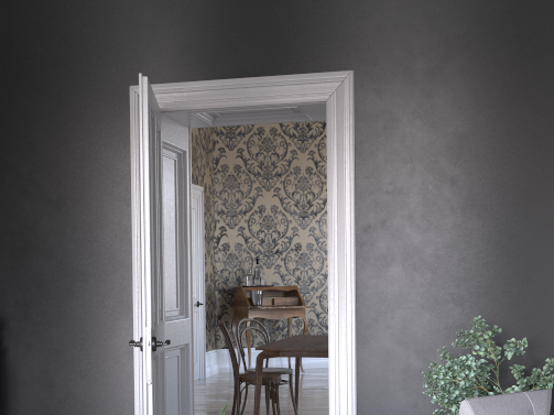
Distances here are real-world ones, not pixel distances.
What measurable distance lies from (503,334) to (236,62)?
2.26 m

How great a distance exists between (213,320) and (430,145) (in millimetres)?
8116

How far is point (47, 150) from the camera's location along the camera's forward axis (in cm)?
625

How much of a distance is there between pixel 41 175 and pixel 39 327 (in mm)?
978

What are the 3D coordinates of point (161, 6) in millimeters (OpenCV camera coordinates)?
(-717, -1235, 6148)

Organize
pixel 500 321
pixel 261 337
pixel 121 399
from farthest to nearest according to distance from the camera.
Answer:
pixel 261 337
pixel 121 399
pixel 500 321

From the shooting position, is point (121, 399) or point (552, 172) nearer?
point (552, 172)

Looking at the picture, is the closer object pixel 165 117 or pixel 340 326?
pixel 340 326

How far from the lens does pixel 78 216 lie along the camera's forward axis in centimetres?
618

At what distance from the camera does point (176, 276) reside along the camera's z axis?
258 inches

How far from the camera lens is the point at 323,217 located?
14320mm

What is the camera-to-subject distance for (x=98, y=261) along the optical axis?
6.13m

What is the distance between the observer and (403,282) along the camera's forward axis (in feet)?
18.8

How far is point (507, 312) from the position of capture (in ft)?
18.3

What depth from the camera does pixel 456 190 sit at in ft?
18.7

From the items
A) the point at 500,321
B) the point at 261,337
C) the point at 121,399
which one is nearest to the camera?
the point at 500,321

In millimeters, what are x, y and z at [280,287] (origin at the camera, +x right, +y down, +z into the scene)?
(45, 1109, 13454)

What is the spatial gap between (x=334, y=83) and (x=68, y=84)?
5.57ft

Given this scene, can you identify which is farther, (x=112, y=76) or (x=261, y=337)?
(x=261, y=337)

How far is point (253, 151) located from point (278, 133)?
45 centimetres

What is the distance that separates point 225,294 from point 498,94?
8.41 m

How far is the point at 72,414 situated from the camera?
20.0 feet

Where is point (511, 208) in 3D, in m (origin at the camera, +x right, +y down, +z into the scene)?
(1.32, 0.01, 5.63)
